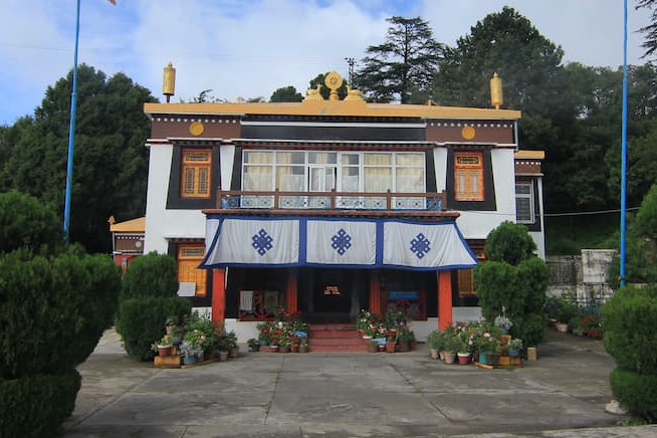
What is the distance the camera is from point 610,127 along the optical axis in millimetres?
34237

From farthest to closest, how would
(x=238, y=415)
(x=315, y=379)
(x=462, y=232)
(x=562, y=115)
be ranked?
(x=562, y=115)
(x=462, y=232)
(x=315, y=379)
(x=238, y=415)

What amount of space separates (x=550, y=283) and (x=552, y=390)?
1579cm

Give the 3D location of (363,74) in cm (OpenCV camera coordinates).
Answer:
(298, -1230, 5035)

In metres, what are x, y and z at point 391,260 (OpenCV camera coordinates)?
(2.01, 1.29, 19.07)

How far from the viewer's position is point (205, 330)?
50.5 feet

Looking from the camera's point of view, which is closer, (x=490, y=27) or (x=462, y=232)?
(x=462, y=232)

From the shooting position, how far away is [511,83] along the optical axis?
34.0 metres

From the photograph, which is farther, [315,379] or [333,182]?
[333,182]

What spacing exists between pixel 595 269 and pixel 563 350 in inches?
308

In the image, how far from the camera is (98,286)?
758 centimetres

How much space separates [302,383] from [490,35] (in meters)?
31.7

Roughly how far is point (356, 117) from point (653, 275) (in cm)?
1232

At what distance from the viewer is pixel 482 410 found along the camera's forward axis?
9.39 meters

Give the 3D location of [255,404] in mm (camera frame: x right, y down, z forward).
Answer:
(-1161, 2974, 9973)

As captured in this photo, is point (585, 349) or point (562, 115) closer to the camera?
point (585, 349)

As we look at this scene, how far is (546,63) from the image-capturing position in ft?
112

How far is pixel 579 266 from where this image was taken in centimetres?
2561

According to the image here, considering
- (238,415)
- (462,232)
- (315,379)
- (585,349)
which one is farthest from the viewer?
(462,232)

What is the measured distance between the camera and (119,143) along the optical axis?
119 ft

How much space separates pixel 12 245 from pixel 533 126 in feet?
95.4

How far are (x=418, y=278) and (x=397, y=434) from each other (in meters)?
13.7

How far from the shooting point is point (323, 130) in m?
21.8
